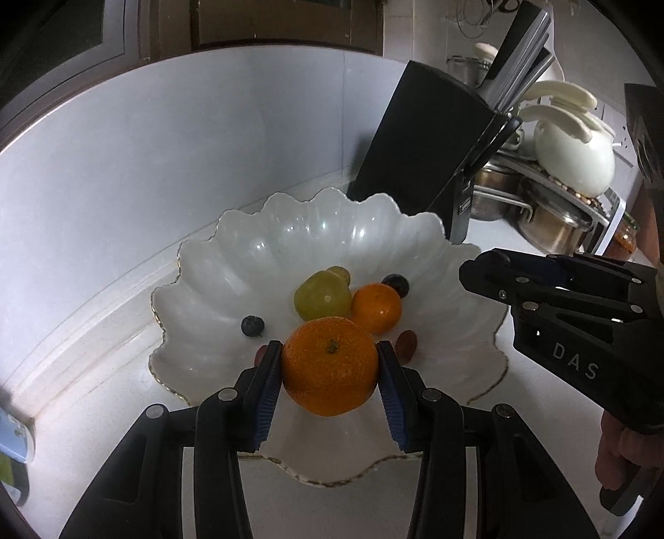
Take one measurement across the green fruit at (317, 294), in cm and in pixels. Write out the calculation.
Real size ≈ 4.7 cm
Endpoints: (293, 298), (349, 291)
Size in the image = √((349 - 293)² + (298 - 291)²) = 56 px
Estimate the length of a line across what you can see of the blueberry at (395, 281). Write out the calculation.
Real size ≈ 2.7 cm
Endpoints: (387, 275), (408, 292)
Size in the image = √((408 - 387)² + (292 - 275)²) = 27 px
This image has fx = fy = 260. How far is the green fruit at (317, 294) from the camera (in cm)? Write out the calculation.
Depth = focal length × real size / size in the image = 260 × 4.7 / 56 = 21.8 cm
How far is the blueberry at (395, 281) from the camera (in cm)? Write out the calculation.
Depth = focal length × real size / size in the image = 260 × 2.7 / 27 = 26.0 cm
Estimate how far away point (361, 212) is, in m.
0.286
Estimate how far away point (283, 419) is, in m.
0.158
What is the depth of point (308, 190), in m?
0.332
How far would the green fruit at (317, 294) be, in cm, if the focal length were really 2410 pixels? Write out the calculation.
Depth = focal length × real size / size in the image = 2410 × 4.7 / 56 = 202.3 cm
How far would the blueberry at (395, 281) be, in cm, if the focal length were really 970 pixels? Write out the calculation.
Depth = focal length × real size / size in the image = 970 × 2.7 / 27 = 97.0 cm
